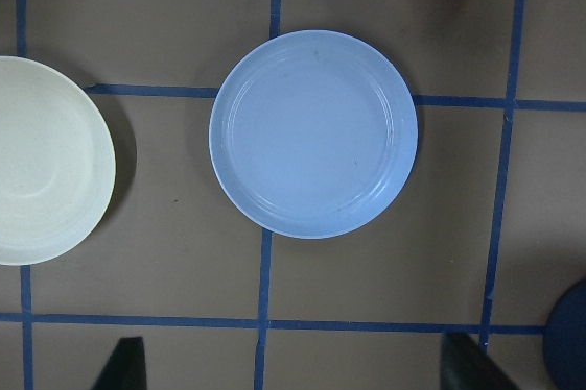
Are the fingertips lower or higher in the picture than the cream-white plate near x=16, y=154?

lower

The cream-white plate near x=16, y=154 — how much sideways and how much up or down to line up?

250 millimeters to the left and 44 millimeters up

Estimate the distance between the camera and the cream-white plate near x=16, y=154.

481 millimeters

